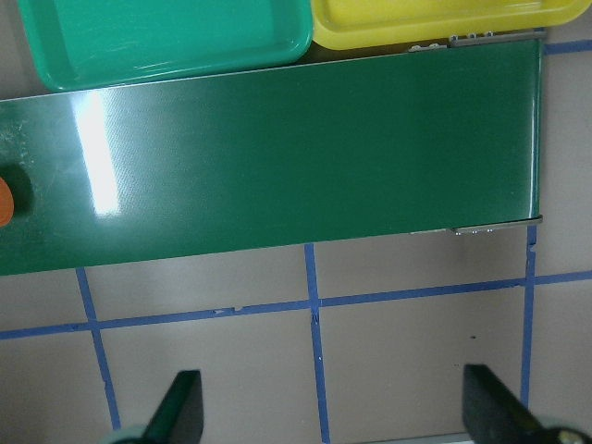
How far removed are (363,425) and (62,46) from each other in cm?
52.0

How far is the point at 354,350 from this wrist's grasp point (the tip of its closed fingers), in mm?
346

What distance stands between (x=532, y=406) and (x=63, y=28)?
65.2 cm

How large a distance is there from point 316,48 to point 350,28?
3.5 cm

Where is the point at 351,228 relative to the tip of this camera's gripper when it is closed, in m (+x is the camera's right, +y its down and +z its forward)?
(0.036, -0.052, 0.218)

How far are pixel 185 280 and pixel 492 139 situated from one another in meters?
0.331

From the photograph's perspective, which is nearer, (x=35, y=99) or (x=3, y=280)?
(x=35, y=99)

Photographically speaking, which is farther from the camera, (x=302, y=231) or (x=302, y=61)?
(x=302, y=61)

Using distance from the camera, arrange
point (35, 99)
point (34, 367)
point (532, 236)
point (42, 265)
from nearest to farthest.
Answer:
1. point (35, 99)
2. point (42, 265)
3. point (532, 236)
4. point (34, 367)

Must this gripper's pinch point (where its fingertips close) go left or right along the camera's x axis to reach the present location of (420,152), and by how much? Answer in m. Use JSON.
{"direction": "right", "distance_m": 0.092}

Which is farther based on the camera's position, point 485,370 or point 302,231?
point 302,231

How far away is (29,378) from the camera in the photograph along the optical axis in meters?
0.495

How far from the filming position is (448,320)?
48.3 cm

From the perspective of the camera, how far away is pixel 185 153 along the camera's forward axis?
1.192 feet

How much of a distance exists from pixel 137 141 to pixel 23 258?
0.149m

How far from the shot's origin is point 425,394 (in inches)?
20.02

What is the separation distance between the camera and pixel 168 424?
0.112 m

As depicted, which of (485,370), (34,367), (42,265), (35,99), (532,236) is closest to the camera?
(485,370)

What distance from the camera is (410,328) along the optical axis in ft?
1.591

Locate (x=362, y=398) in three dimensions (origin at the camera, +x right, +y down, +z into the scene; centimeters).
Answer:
(7.6, 20.8, 50.9)

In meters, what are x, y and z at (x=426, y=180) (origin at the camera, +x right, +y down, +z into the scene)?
(0.111, -0.035, 0.370)

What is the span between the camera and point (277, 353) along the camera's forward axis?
0.491 m

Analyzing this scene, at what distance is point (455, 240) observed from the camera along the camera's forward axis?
18.02 inches

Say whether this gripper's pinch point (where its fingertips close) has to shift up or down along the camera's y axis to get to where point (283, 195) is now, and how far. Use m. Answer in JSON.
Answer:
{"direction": "up", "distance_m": 0.081}

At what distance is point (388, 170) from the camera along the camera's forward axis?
36.7cm

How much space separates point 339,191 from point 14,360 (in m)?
0.421

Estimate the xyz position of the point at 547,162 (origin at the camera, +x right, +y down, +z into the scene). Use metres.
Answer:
(0.254, -0.061, 0.437)
